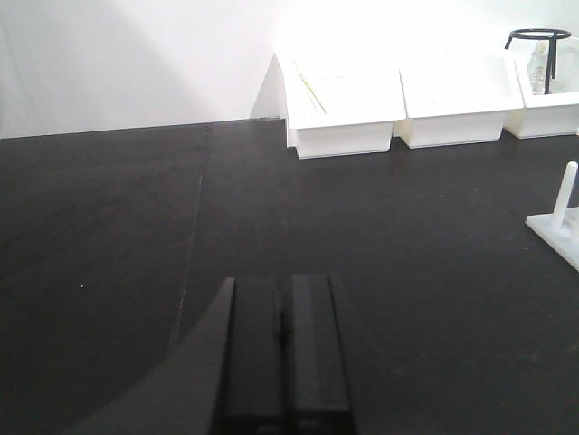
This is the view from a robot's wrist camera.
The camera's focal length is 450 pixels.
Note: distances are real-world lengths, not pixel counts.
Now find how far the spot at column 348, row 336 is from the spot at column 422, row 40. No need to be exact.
About 0.78 meters, straight-line.

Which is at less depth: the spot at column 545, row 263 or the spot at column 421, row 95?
Should be the spot at column 545, row 263.

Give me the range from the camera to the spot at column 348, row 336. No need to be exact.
The spot at column 348, row 336 sits about 0.09 meters away.

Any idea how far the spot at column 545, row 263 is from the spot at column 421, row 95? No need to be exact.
approx 0.46 meters

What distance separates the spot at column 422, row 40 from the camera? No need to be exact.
Its depth is about 0.77 meters.

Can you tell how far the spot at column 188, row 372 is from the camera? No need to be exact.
It's 0.08 meters away.

